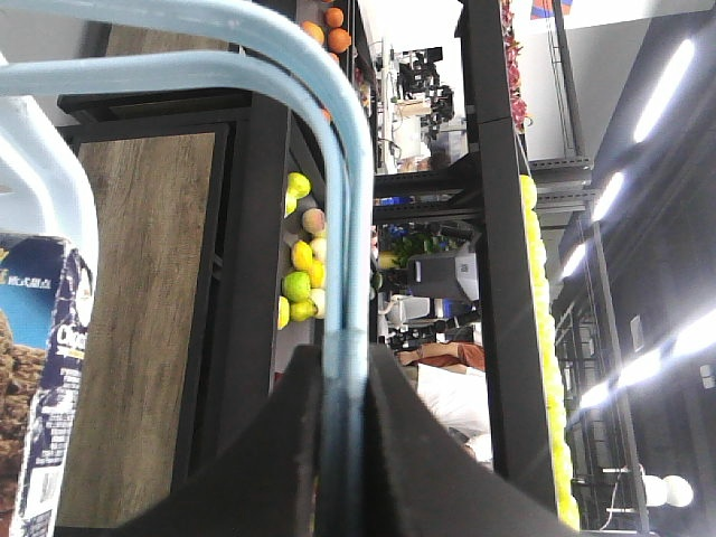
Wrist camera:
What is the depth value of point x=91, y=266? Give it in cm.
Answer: 24.3 cm
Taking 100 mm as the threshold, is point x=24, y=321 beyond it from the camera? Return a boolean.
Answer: true
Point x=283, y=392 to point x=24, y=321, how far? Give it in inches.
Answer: 6.3 in
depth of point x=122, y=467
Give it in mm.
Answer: 1183 mm
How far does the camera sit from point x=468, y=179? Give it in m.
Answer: 2.004 m
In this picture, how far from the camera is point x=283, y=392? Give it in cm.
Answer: 9.3 cm
